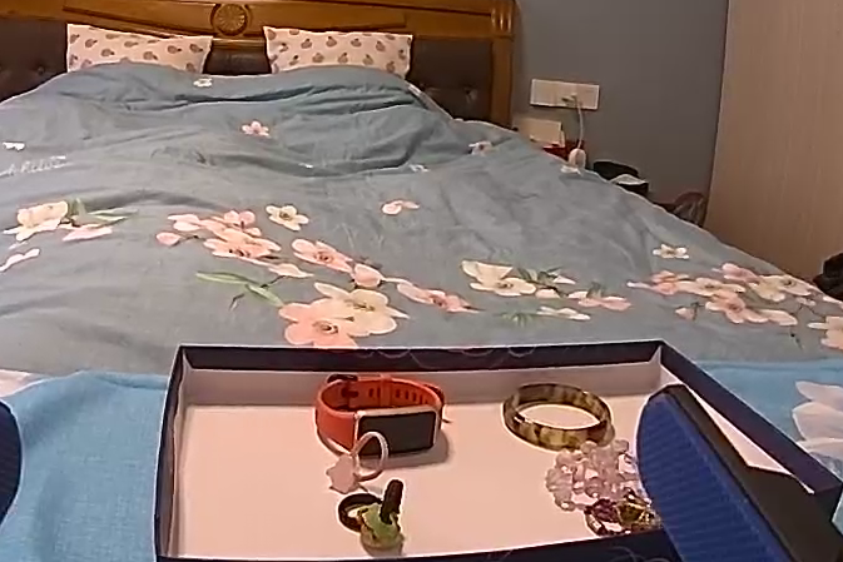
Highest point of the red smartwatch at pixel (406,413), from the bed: 24 mm.
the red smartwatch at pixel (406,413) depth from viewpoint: 364 mm.
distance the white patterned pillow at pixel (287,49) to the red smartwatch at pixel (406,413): 1973 mm.
